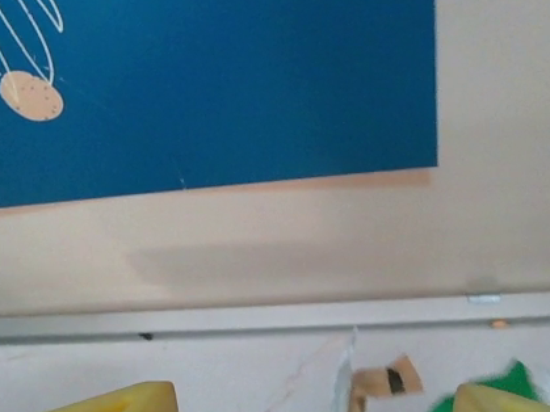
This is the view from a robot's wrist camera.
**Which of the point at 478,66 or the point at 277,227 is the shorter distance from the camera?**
The point at 478,66

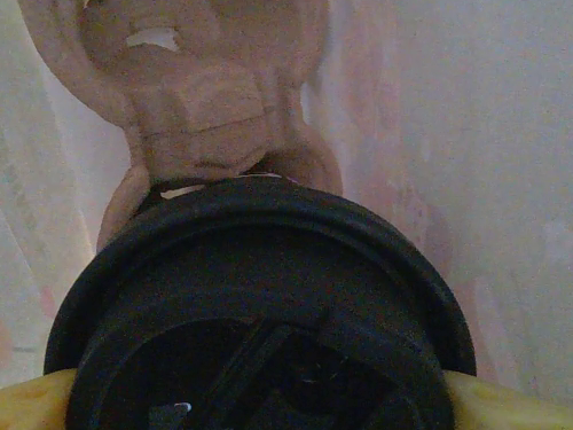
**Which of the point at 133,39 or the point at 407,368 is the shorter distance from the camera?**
The point at 407,368

